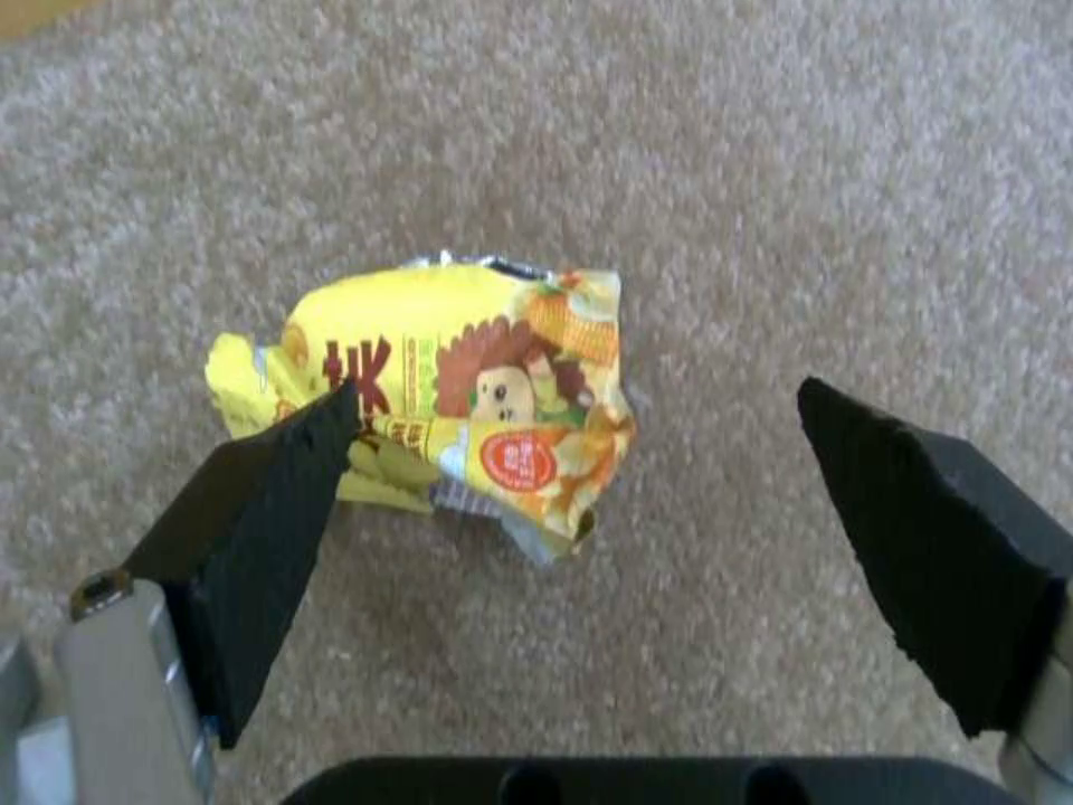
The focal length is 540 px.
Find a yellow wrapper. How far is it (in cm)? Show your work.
Location: (482, 361)
Endpoints: (285, 325), (632, 435)
Apparent size = sqrt((632 - 285)^2 + (435 - 325)^2) = 364 px
Physical size ≈ 8.4 cm
Depth = focal length * physical size / apparent size = 540 * 8.4 / 364 = 12.5 cm
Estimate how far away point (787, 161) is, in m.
0.196
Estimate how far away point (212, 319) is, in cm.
16.0
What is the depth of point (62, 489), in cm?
14.5
